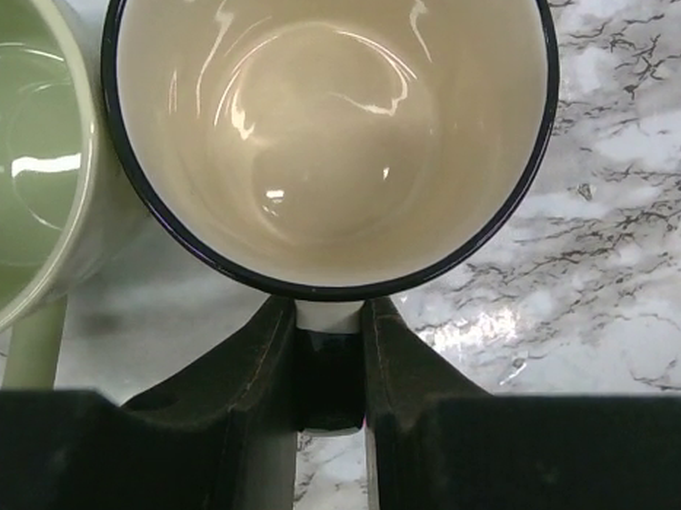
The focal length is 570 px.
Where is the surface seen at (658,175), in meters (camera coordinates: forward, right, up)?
(0.216, 0.124, 0.031)

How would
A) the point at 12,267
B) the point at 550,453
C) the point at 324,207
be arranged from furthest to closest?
the point at 12,267
the point at 324,207
the point at 550,453

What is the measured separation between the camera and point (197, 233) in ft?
0.36

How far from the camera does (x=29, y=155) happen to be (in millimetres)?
185

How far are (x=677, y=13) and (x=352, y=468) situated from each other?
0.21 metres

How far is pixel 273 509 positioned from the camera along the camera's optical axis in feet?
0.30

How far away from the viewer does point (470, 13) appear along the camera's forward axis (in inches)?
4.93

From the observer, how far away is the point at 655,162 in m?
0.22

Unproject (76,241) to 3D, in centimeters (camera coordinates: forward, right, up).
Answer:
(10.7, -4.9, 0.3)

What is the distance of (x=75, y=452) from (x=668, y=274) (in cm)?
23.7

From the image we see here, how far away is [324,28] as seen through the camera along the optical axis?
147mm

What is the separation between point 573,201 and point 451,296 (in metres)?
0.06

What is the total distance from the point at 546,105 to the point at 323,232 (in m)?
0.07

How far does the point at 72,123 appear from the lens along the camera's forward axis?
18.5 cm

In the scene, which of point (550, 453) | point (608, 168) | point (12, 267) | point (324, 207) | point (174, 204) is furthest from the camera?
point (608, 168)

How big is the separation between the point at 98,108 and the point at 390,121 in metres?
0.07

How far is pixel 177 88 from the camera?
13.0cm

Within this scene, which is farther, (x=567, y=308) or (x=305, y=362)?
(x=567, y=308)

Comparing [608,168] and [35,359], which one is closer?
[35,359]

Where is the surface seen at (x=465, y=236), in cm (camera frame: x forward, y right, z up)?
(11.4, 2.5, 0.4)

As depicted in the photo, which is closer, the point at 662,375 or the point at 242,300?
the point at 242,300

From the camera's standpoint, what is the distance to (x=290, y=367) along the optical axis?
112 millimetres

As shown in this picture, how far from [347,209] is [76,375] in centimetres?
11.2
